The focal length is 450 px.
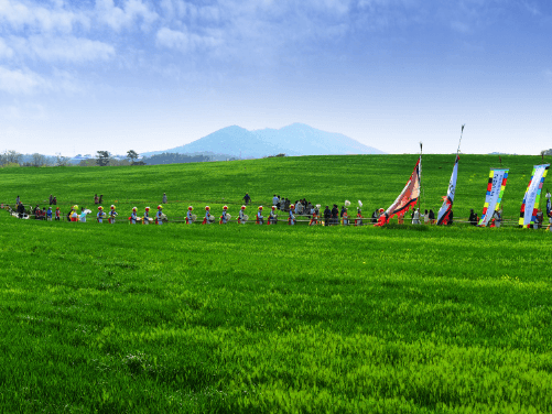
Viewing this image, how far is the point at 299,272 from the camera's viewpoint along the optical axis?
15697mm

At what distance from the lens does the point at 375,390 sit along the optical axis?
635 centimetres

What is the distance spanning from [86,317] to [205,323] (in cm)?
258

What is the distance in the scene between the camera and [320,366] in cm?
732

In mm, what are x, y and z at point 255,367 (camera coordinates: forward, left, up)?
(7258, 313, -2586)

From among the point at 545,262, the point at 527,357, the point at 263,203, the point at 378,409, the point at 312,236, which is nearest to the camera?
the point at 378,409

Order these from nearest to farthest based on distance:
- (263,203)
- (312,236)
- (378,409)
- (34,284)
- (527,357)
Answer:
(378,409), (527,357), (34,284), (312,236), (263,203)

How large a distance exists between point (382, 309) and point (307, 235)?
686 inches

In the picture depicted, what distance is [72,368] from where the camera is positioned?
7265 millimetres

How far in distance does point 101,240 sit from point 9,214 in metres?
28.7

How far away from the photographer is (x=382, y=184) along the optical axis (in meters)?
68.2

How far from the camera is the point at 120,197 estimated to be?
214ft

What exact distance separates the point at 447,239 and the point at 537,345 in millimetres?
17761

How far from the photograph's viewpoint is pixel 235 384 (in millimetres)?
6627

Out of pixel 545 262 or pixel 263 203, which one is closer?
pixel 545 262

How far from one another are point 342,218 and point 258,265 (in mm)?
19889

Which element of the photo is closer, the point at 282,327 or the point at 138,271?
the point at 282,327

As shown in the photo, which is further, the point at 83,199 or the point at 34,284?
the point at 83,199

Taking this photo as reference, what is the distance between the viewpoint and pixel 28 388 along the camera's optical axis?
21.4 feet

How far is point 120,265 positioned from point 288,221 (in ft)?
70.9

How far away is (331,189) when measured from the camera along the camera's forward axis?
211 feet

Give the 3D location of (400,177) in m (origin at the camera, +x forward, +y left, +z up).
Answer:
(73.38, -21.13, 4.88)

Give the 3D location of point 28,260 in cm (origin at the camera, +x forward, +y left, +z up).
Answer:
(1774, 915, -200)
